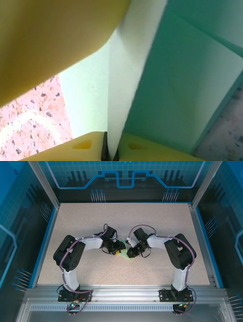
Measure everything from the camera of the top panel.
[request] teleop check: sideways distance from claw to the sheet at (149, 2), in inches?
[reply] It's 0.4 inches to the right.
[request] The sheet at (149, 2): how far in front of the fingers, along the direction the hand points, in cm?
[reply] Approximately 0.6 centimetres.
